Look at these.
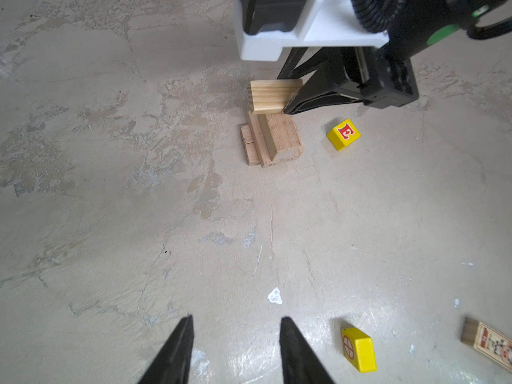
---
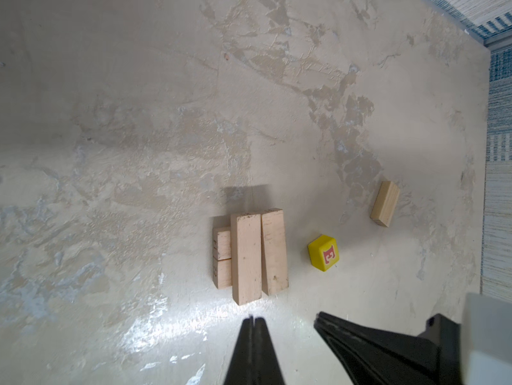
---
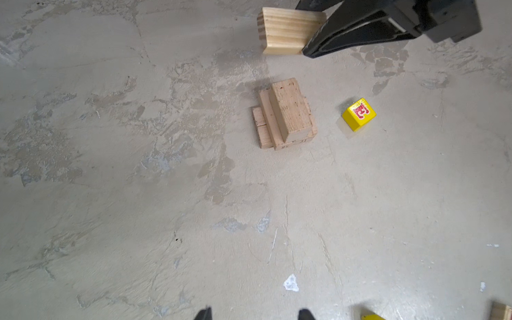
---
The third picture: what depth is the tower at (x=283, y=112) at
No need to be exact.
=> Estimated at 258 mm.
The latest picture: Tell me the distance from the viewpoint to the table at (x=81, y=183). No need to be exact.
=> That's 288 mm.
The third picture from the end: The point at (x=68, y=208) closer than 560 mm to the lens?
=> yes
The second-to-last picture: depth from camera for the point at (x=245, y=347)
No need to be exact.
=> I'd say 73 mm.
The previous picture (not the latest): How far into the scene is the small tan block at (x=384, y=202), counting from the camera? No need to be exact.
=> Approximately 319 mm.
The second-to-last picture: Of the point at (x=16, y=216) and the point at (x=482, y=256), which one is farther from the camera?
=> The farther one is the point at (x=482, y=256).
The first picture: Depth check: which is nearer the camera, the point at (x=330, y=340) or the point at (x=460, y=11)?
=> The nearer one is the point at (x=460, y=11).
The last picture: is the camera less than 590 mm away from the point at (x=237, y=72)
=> yes
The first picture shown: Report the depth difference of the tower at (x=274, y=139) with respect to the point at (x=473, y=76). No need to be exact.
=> Around -129 mm, I think.
